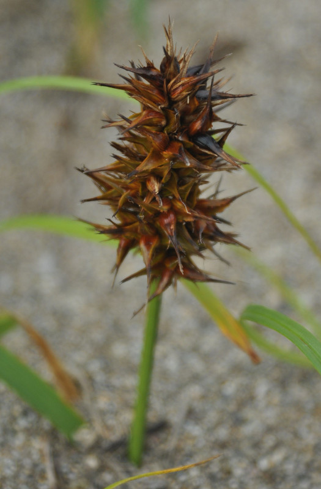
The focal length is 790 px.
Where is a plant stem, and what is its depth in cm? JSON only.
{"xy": [145, 379], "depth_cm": 16.6}
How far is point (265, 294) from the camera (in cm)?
24.7
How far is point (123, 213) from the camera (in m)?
0.141
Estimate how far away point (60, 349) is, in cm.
22.6
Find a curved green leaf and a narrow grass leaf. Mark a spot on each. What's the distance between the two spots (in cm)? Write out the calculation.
Curved green leaf: at (275, 348), depth ≈ 18.8 cm
Narrow grass leaf: at (222, 316), depth ≈ 17.1 cm
Gap in the image plane ≈ 1.7 cm
Depth gap = 18.8 − 17.1 = 1.7 cm
Total distance = √(gap in the image plane² + depth gap²) = √(1.7² + 1.7²) = 2.4 cm
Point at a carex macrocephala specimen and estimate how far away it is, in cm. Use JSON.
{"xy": [169, 166], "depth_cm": 13.4}
